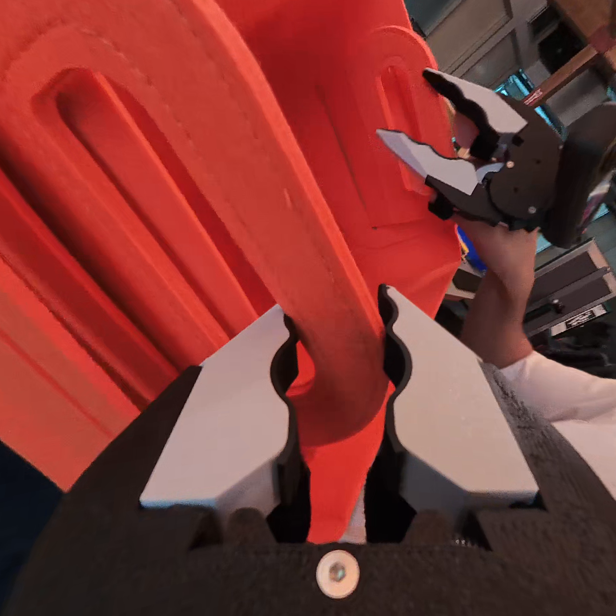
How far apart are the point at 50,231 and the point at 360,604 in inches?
5.20

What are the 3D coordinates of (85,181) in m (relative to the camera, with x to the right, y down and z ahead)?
(-0.064, -0.037, 0.115)

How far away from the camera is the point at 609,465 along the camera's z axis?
0.280 m

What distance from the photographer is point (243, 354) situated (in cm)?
9.9

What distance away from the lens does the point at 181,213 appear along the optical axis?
0.127m

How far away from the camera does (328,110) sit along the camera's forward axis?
0.379 m

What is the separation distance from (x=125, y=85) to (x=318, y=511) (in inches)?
7.88

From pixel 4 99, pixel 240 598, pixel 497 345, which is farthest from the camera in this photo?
pixel 497 345

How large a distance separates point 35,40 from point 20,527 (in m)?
0.356

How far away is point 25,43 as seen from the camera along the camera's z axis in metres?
0.093

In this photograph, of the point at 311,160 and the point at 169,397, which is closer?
the point at 169,397

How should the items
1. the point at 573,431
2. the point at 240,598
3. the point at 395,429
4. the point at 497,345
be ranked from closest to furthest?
1. the point at 240,598
2. the point at 395,429
3. the point at 573,431
4. the point at 497,345

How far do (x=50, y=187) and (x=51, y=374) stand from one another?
57 millimetres

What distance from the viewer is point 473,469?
63mm

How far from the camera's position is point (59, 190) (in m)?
0.117

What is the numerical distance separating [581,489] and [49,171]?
15.3 cm

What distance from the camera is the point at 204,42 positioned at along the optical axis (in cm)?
8.0

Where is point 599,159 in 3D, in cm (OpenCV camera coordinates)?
(17.4, -8.9, 19.9)

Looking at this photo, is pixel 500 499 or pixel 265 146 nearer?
pixel 500 499

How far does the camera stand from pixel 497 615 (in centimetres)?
4.2

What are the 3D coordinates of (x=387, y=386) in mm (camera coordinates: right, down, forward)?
(29, 28, 122)

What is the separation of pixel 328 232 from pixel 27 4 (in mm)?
79

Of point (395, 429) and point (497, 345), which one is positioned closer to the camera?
point (395, 429)
